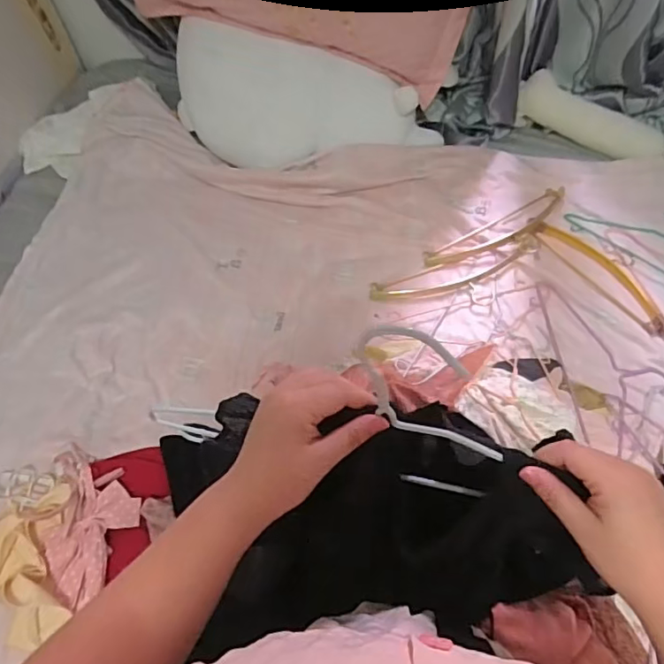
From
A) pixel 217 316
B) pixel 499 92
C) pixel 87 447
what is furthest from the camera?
pixel 499 92

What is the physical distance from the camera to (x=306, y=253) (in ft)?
3.905

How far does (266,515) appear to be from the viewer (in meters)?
0.346

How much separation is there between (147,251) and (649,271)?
1066 millimetres

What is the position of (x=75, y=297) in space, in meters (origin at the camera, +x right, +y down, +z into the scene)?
(-0.529, -0.072, 1.104)

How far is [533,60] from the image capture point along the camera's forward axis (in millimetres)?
1257

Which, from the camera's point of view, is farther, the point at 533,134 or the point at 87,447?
the point at 533,134

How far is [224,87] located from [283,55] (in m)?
0.159

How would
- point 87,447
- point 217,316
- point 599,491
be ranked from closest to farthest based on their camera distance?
point 599,491 < point 87,447 < point 217,316

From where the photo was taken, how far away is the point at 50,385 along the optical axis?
3.298 ft

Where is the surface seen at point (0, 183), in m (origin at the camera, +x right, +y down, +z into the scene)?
(-0.789, -0.354, 1.273)

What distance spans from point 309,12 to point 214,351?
2.389ft

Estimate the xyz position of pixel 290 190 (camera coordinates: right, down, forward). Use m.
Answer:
(-0.099, -0.338, 1.270)

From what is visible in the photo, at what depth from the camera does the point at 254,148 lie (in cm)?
126.2

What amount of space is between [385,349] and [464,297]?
20.9 cm

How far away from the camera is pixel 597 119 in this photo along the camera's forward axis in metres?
1.220

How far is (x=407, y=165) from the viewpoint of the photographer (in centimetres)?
128.9

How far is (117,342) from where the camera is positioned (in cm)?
106.1

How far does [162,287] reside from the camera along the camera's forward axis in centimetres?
113.2

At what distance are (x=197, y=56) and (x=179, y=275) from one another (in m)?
0.503

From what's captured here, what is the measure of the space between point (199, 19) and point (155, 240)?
0.487 metres

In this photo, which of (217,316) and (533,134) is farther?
(533,134)
